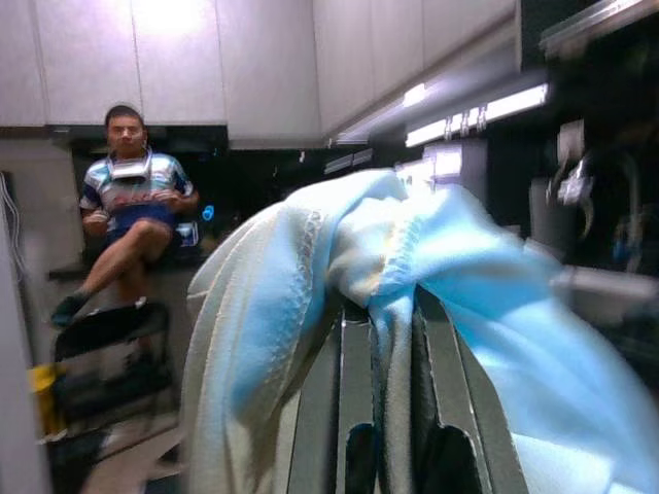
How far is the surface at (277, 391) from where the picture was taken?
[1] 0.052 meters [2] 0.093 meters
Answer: [2] 0.093 meters
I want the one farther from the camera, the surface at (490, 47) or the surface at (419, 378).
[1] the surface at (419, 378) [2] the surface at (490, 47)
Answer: [2] the surface at (490, 47)
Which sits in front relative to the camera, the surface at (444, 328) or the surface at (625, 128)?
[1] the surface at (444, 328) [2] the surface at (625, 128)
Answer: [1] the surface at (444, 328)
